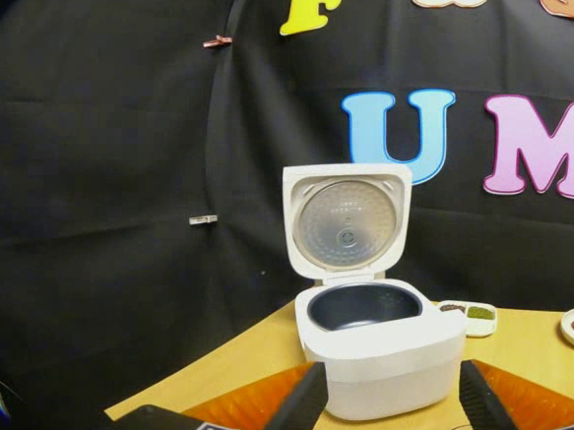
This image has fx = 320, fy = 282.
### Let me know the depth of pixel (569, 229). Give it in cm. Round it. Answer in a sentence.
The distance between the lens and pixel (569, 229) is 56 centimeters.

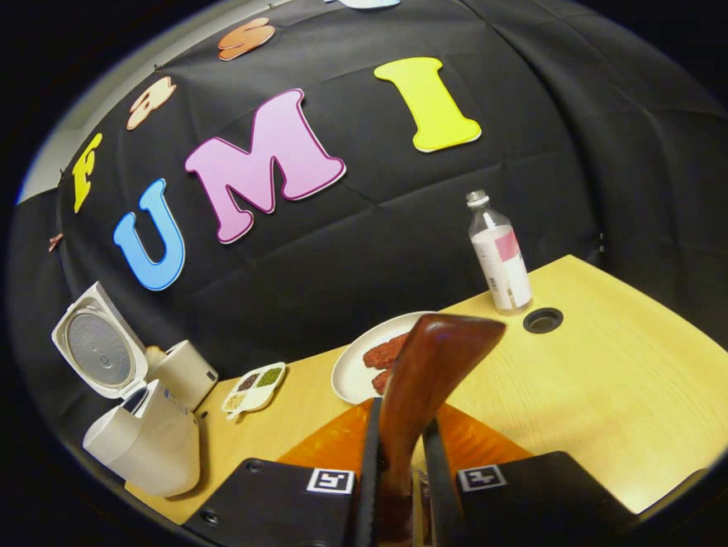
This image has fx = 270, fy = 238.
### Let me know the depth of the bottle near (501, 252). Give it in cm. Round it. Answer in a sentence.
The distance between the lens and the bottle near (501, 252) is 29 centimeters.

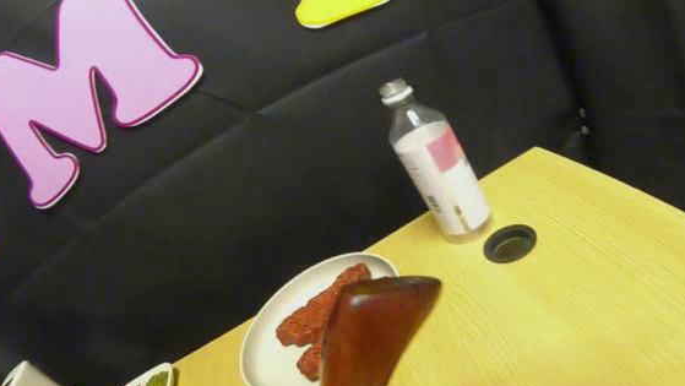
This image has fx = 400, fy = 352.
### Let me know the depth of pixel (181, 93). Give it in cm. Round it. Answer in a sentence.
The distance between the lens and pixel (181, 93) is 50 centimeters.

